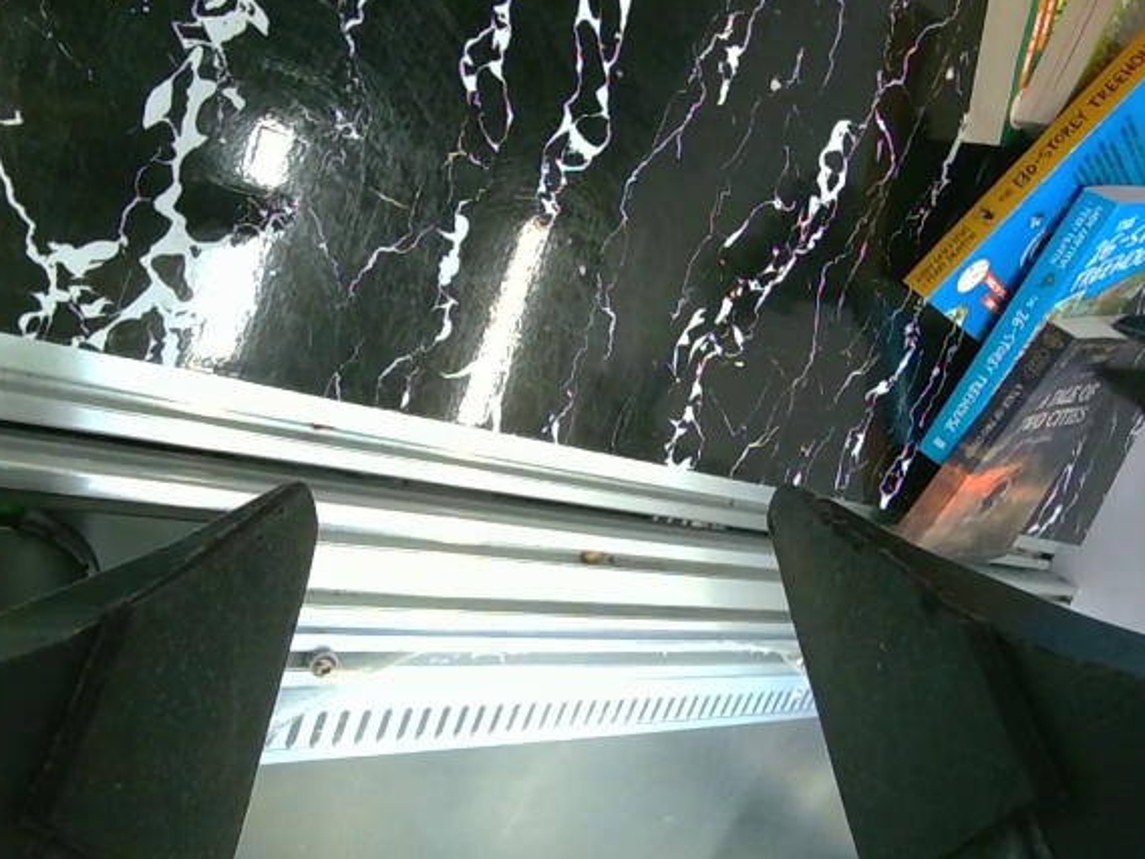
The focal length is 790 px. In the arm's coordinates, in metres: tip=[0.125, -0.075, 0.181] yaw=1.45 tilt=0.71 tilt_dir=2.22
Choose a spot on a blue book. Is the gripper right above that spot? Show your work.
Blue book: at (1107, 248)
Spot straight below the gripper: (301, 277)
Offset right in the picture ≈ 0.435 m
Offset up in the picture ≈ -0.021 m (measured parallel to the ground, though from here the point appears above the landing spot)
Picture right, in the arm's axes = (cos(yaw), sin(yaw)) = (cos(1.45), sin(1.45)) = (0.121, 0.993)
Picture up, in the arm's axes = (-sin(yaw), cos(yaw)) = (-0.993, 0.121)
Move = offset right × picture right + offset up × picture up = 0.435 × (0.121, 0.993) + (-0.021) × (-0.993, 0.121) = (0.073, 0.429) m
Goal = tip + move = (0.125, -0.075) + (0.073, 0.429) = (0.198, 0.354) m
Distance to move = √(0.073² + 0.429²) = 0.435 m
Lined up (within 0.02 m)? 0.435 ≥ 0.02, so no
